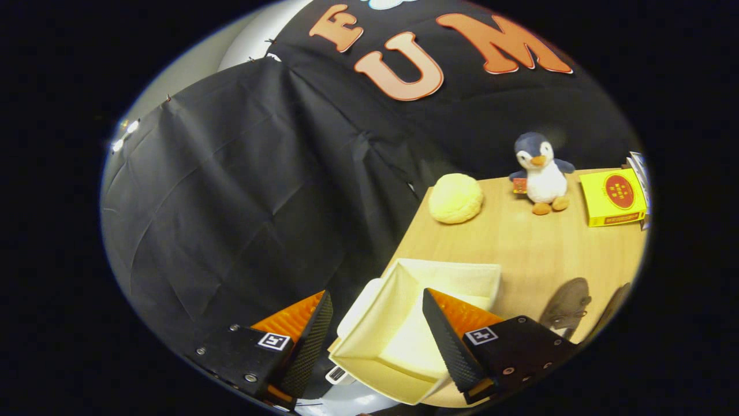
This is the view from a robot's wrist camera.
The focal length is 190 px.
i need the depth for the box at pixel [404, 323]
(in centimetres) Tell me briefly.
Roughly 35.8 cm from the viewpoint.
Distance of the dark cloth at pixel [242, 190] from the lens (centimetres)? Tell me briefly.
Its depth is about 55.6 cm.
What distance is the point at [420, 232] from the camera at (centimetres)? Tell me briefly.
64.8 cm or so.
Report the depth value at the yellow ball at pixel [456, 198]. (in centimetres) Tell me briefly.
Around 48.5 cm.
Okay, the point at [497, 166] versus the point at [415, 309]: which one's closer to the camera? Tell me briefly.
The point at [415, 309].
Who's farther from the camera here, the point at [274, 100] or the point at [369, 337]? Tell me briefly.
The point at [274, 100] lies farther out.
